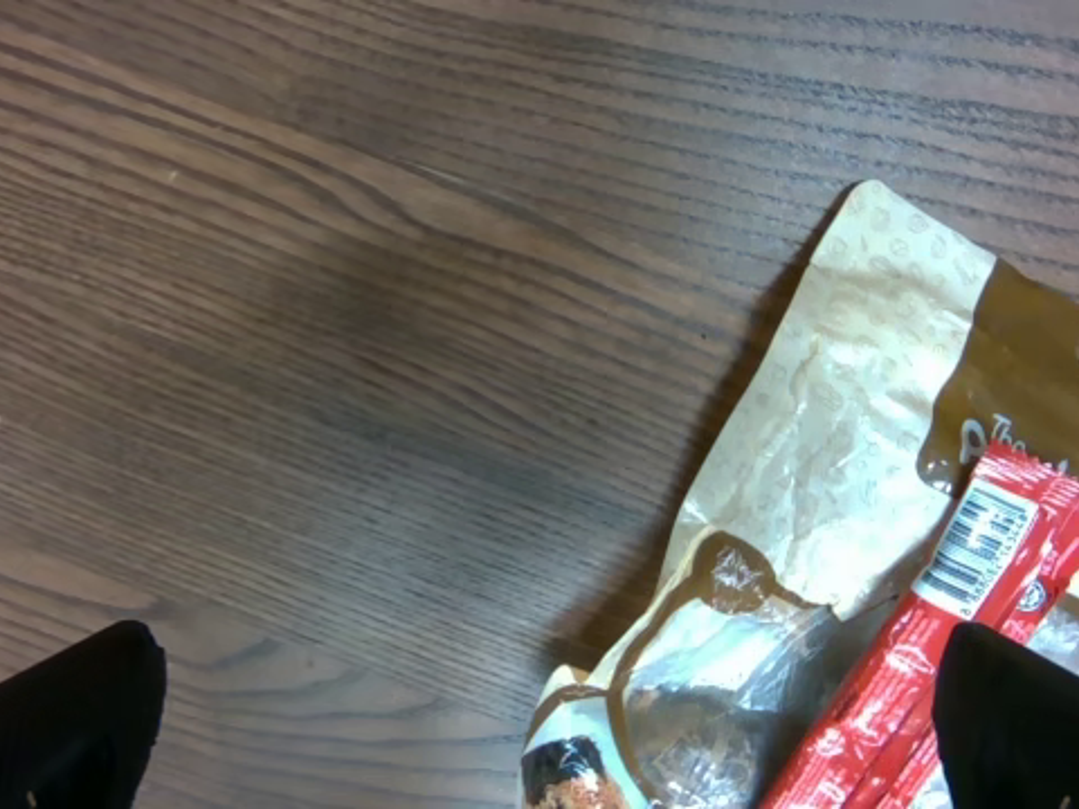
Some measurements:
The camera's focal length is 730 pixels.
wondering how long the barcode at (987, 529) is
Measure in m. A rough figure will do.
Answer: 0.03 m or so.
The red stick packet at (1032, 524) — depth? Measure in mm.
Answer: The red stick packet at (1032, 524) sits about 170 mm away.
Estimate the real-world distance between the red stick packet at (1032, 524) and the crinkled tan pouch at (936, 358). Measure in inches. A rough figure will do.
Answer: approx 2 in
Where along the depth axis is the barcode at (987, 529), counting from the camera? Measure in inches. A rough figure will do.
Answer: 7 in or so.
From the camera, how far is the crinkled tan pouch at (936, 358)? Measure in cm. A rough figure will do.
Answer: 18 cm or so.
